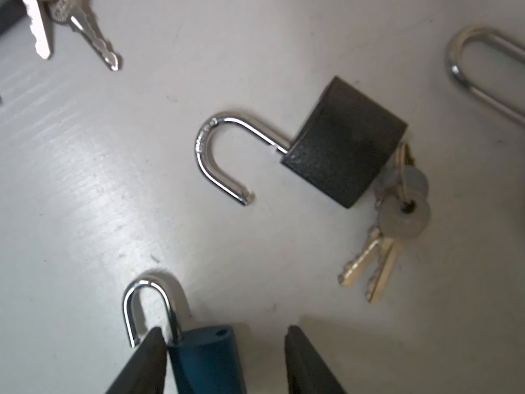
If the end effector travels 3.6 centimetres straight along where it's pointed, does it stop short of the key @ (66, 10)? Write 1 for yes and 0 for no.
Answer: 1
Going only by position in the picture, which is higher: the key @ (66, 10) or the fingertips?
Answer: The key @ (66, 10).
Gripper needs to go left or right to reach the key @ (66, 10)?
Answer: Left.
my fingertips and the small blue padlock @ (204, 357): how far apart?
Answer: 0.3 inches.
